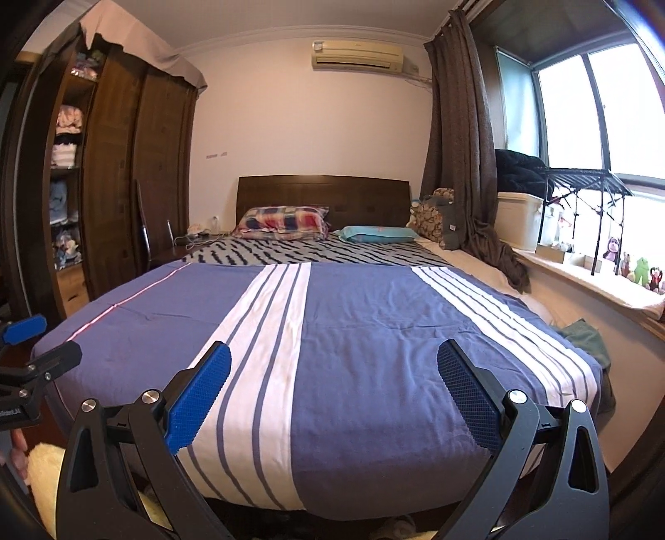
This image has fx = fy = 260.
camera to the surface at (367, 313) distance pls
0.65 metres

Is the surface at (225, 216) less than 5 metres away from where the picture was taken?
Yes

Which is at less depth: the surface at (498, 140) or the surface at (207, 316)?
The surface at (207, 316)

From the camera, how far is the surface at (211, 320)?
0.57 metres

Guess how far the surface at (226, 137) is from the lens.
1.95 metres

